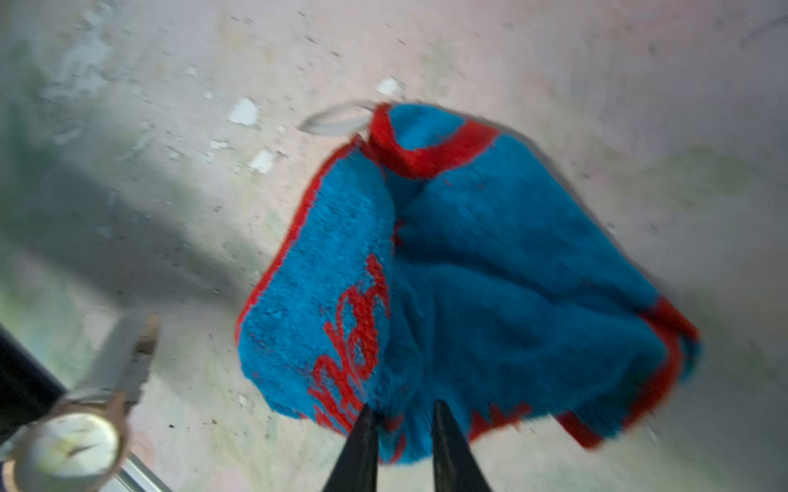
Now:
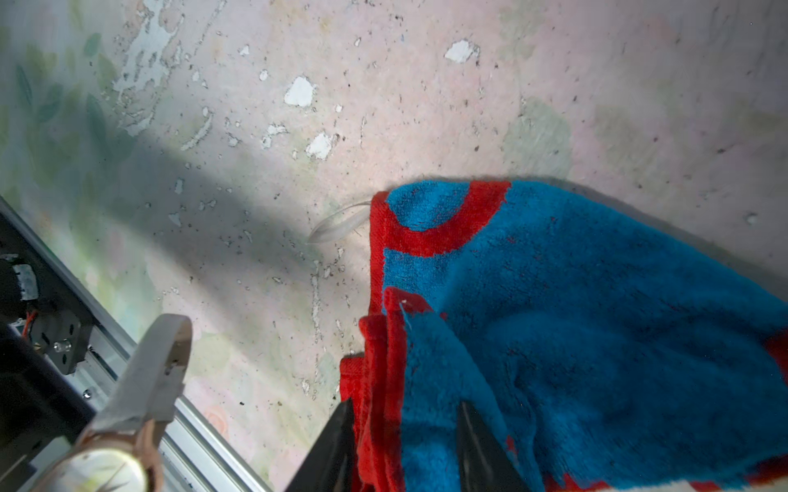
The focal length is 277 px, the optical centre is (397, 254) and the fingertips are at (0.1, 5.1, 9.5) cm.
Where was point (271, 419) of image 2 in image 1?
[204, 440]
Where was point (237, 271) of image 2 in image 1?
[171, 284]
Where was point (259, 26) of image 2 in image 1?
[206, 49]
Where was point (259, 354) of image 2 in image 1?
[193, 370]
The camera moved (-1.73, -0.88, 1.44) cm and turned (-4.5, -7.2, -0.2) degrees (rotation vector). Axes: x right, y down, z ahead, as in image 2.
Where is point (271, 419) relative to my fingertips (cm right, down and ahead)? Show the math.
Match in image 1: (204, 440)
Lens distortion: small
With the camera's turn undone = (204, 440) rotated by (4.5, 7.2, 0.2) degrees = (258, 398)
Shift in y = 398 - 419 = -21 px
Pixels from centre = 398 - 254 = 144 px
Depth = (focal length · move down - pixels from centre · move ahead) / shift = (277 · (-0.88) - 144 · 1.44) / (-21) = (-243.76 - 207.36) / (-21) = -451.12 / (-21) = 21.5 cm
Right of the camera ≈ -9.9 cm
Down from the camera ≈ 11.9 cm
From the fingertips = (right, down, depth) - fingertips = (-9.9, 11.9, 21.5) - (0.1, 5.1, 9.5) = (-10.0, 6.8, 12.0) cm
Between the fingers? no
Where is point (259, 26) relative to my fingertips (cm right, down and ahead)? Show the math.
Match in image 1: (206, 49)
Lens distortion: small
With the camera's turn undone = (206, 49) rotated by (4.5, 7.2, 0.2) degrees = (245, 30)
Shift in x = 245 - 259 = -14 px
Pixels from centre = 245 - 397 = -152 px
Depth = (focal length · move right - pixels from centre · move ahead) / shift = (277 · (-1.73) - (-152) · 1.44) / (-14) = (-479.21 - (-218.88)) / (-14) = -260.33 / (-14) = 18.6 cm
Right of the camera ≈ -9.3 cm
Down from the camera ≈ -14.4 cm
From the fingertips = (right, down, depth) - fingertips = (-9.3, -14.4, 18.6) - (0.1, 5.1, 9.5) = (-9.4, -19.5, 9.1) cm
Between the fingers? no
